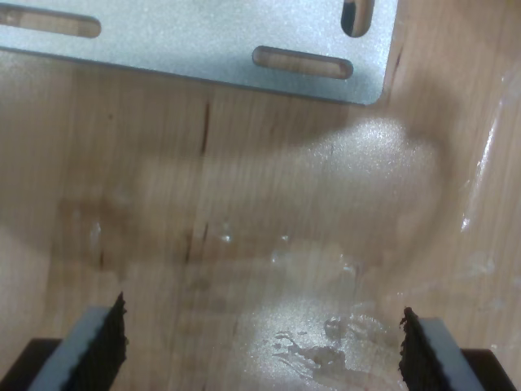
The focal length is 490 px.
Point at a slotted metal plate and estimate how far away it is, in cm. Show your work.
Position in the image: (203, 40)
Opposite edges: (34, 51), (388, 51)
Span in the image = 388 - 34 = 354 px
True span ≈ 10.7 cm
Distance from the camera = focal length × true span / span in the image = 490 × 10.7 / 354 = 14.8 cm
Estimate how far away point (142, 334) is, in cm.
17.0
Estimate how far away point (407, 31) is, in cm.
15.9
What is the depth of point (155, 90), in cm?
15.7
